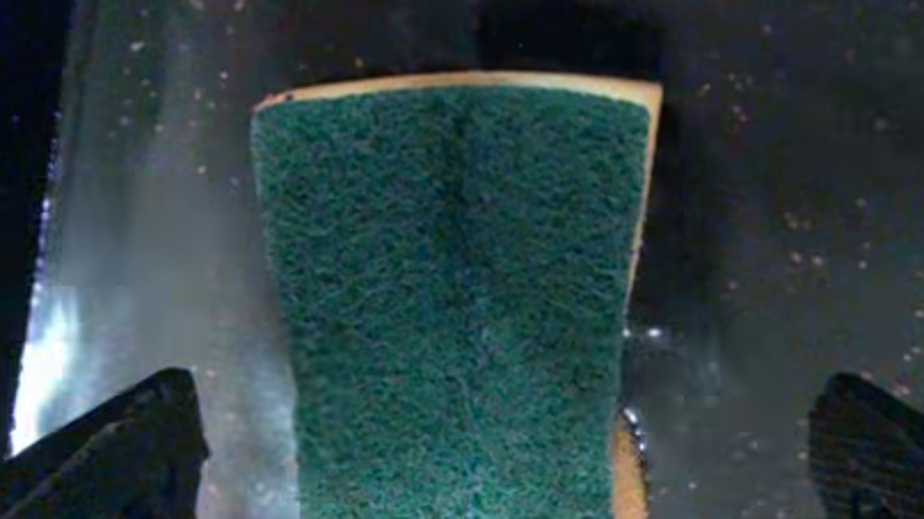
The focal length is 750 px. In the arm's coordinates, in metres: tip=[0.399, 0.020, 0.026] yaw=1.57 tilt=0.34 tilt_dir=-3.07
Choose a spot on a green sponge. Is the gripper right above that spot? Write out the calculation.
Green sponge: at (453, 307)
Spot straight below the gripper: (501, 375)
Error right in the image ≈ -0.007 m
Error up in the image ≈ 0.010 m
Image right, in the arm's axes = (cos(yaw), sin(yaw)) = (cos(1.57), sin(1.57)) = (0.001, 1.000)
Image up, in the arm's axes = (-sin(yaw), cos(yaw)) = (-1.000, 0.001)
Move = error right × image right + error up × image up = -0.007 × (0.001, 1.000) + 0.010 × (-1.000, 0.001) = (-0.010, -0.007) m
Target = tip + move = (0.399, 0.020) + (-0.010, -0.007) = (0.389, 0.013) m
Length of the move = √((-0.010)² + (-0.007)²) = 0.012 m
Lined up (within 0.02 m)? 0.012 < 0.02, so yes
